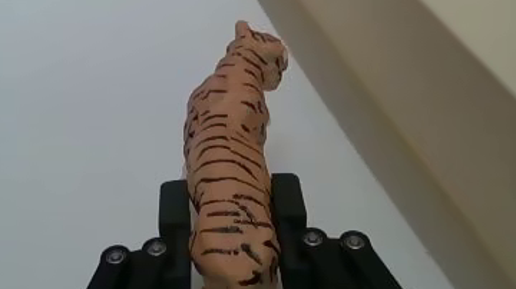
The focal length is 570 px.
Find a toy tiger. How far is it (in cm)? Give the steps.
Location: (232, 162)
Edges: (185, 166), (268, 170)
Size in pixels = √((268 - 185)² + (170 - 166)²) = 83 px
Actual size ≈ 2.5 cm
Depth = focal length · actual size / size in pixels = 570 · 2.5 / 83 = 17.2 cm
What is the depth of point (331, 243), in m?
0.153
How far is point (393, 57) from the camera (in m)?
0.199
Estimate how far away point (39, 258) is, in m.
0.202
